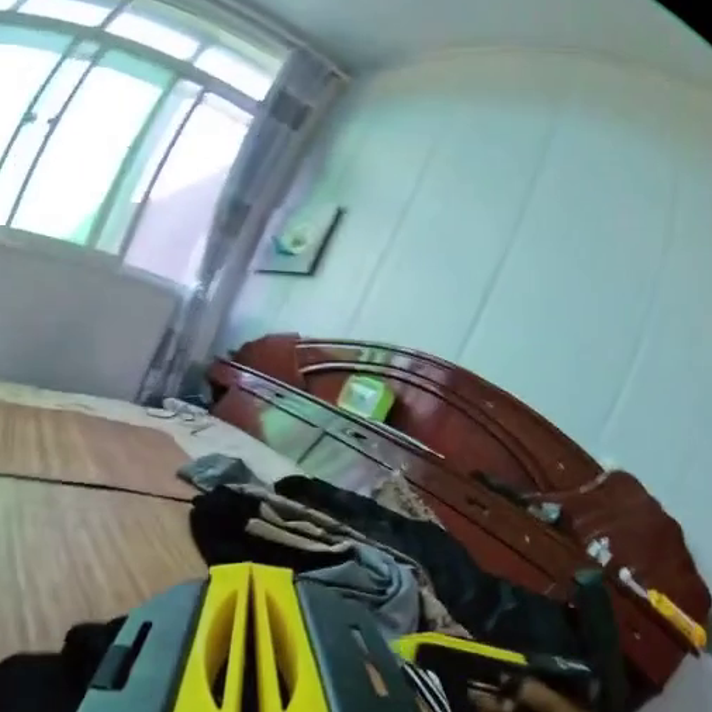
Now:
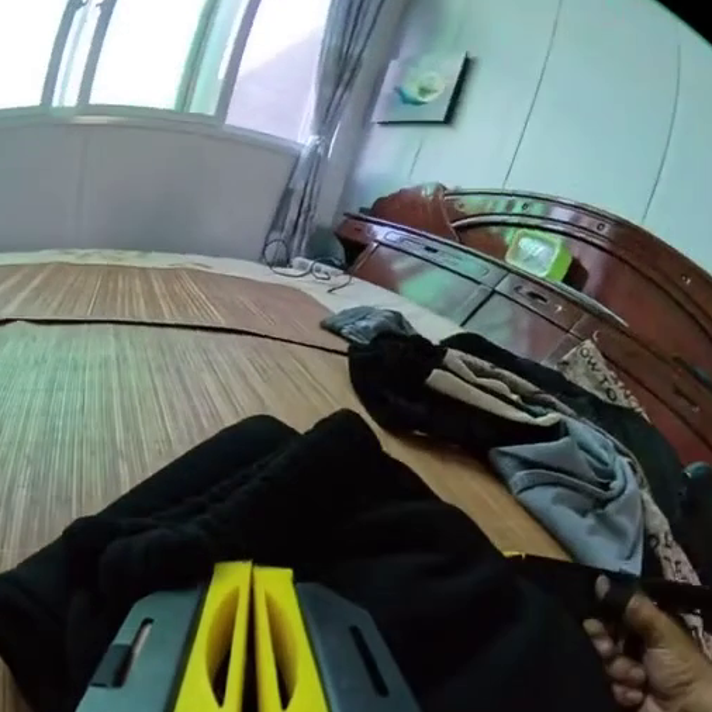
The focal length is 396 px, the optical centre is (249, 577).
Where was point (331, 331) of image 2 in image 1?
[184, 479]
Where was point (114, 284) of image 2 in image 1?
[13, 430]
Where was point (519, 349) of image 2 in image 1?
[340, 481]
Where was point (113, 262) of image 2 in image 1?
[11, 399]
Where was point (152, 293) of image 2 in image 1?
[43, 442]
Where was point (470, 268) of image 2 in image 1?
[308, 411]
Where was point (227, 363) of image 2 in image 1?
[97, 519]
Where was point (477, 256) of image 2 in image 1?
[314, 401]
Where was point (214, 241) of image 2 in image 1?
[99, 374]
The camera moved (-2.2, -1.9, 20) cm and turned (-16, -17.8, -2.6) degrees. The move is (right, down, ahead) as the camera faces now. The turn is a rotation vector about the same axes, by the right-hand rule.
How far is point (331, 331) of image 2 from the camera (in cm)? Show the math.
Match in image 1: (184, 479)
Lens distortion: too large to triangulate
Depth ≈ 78.6 cm
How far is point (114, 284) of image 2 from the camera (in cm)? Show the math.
Match in image 1: (13, 430)
Lens distortion: too large to triangulate
Depth ≈ 73.9 cm
